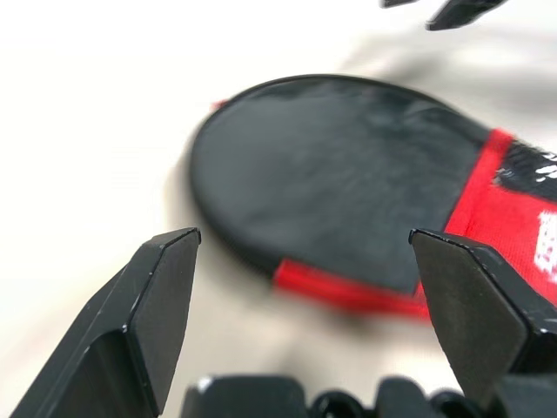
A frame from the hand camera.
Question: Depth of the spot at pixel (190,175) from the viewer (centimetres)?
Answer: 18.5 cm.

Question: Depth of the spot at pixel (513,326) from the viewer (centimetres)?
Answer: 6.2 cm.

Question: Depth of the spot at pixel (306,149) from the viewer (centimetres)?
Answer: 19.2 cm.

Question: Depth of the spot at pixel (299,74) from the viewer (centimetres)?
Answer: 26.5 cm.

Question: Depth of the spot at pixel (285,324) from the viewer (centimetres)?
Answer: 13.9 cm.

